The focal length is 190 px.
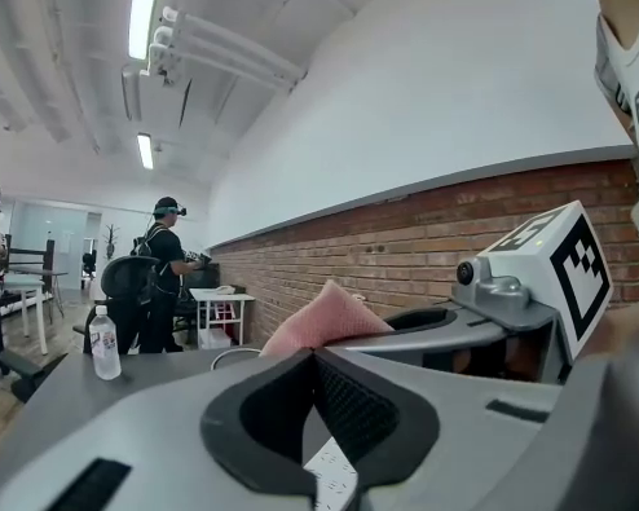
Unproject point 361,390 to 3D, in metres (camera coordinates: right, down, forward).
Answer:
(0.017, 0.052, 0.067)

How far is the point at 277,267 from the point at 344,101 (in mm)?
1378

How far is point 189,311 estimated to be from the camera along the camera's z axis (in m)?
2.538

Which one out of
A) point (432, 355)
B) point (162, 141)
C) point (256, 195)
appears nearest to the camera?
point (432, 355)

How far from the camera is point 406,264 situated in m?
0.840

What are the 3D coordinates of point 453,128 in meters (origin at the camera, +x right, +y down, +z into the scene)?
(0.489, -0.453, 0.559)

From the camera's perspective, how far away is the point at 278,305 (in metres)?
1.658

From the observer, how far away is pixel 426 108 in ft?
2.076

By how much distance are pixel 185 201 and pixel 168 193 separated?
1.555 ft

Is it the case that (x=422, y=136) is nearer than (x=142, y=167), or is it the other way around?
(x=422, y=136)

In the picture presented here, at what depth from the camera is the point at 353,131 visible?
945 millimetres

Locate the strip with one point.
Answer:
(331, 480)

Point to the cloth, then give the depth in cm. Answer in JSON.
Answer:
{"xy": [326, 317], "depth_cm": 11.6}

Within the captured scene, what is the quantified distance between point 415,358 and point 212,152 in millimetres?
4295

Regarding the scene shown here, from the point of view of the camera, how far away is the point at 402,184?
72.3 cm

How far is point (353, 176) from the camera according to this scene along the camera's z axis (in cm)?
93.1

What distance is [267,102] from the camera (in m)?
2.137

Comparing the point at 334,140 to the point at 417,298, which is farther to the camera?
the point at 334,140

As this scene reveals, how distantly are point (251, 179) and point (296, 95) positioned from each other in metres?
1.052
